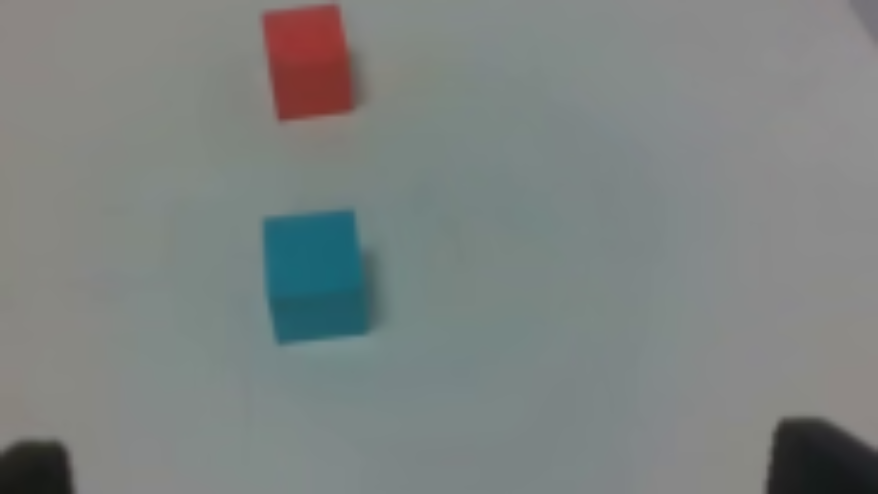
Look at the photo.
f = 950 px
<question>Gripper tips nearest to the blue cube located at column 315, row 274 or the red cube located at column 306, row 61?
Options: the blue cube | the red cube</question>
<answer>the blue cube</answer>
